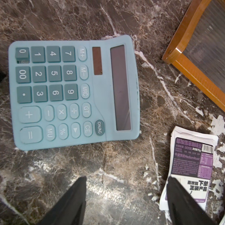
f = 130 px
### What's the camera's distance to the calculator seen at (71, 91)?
about 5.8 in

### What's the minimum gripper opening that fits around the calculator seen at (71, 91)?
about 5.6 in

